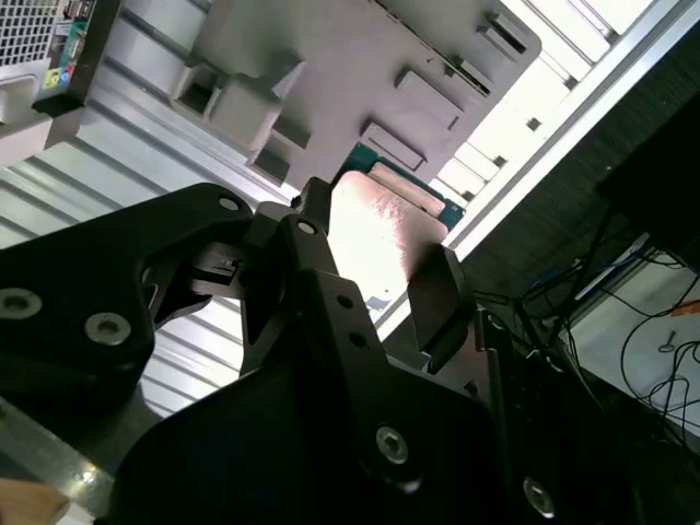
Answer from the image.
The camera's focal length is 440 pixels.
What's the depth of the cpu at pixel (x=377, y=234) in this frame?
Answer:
I'd estimate 6.0 inches.
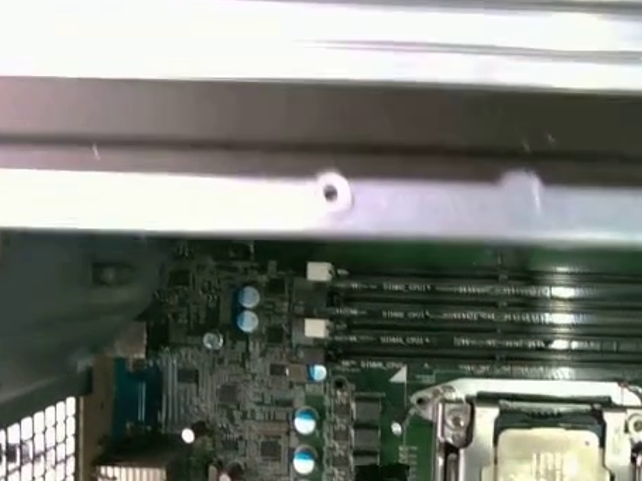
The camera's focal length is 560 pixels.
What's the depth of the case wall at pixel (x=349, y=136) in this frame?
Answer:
I'd estimate 2.7 inches.
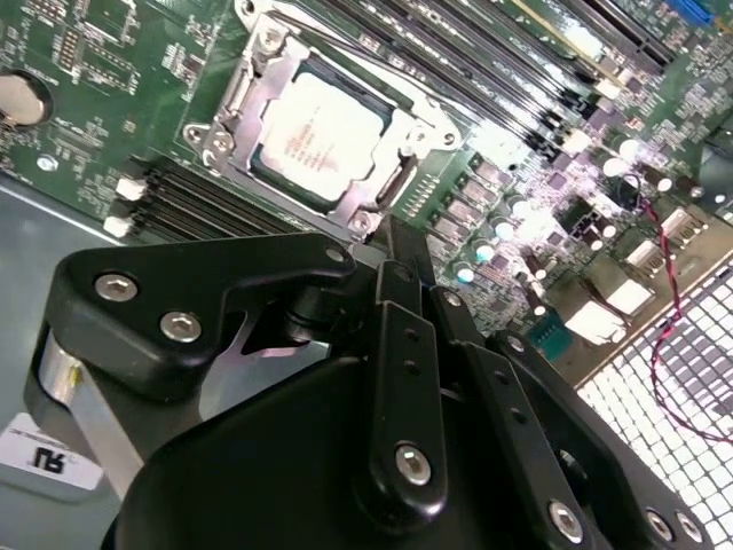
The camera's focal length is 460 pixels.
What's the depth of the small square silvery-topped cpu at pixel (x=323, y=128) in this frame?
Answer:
I'd estimate 7.4 inches.
